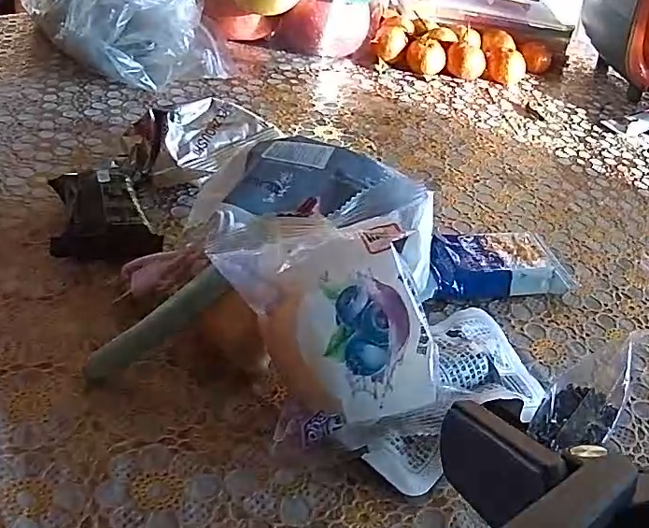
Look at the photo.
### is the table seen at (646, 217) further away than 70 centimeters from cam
nope

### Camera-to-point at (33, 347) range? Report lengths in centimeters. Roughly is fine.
29

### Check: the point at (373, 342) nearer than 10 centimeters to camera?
nope

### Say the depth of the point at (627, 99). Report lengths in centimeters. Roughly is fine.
66

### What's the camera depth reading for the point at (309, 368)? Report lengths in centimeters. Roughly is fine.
24

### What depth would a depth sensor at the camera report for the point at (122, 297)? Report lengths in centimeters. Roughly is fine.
32

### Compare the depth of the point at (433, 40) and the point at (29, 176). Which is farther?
point at (433, 40)

